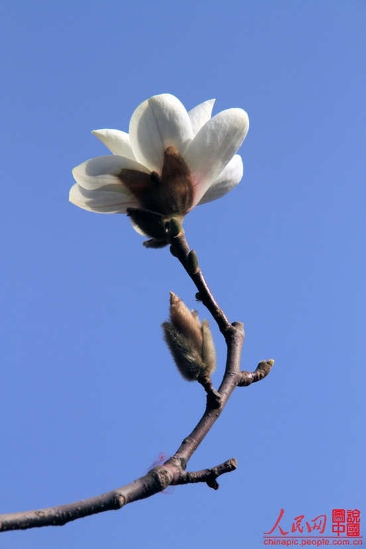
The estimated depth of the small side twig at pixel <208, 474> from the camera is 36.4 cm.
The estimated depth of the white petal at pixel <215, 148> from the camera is 41.8 cm.
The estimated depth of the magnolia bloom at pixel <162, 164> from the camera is 42.3 cm.
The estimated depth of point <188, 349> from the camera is 38.7 cm.
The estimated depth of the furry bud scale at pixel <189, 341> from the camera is 38.8 cm.
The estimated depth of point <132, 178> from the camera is 42.4 cm.
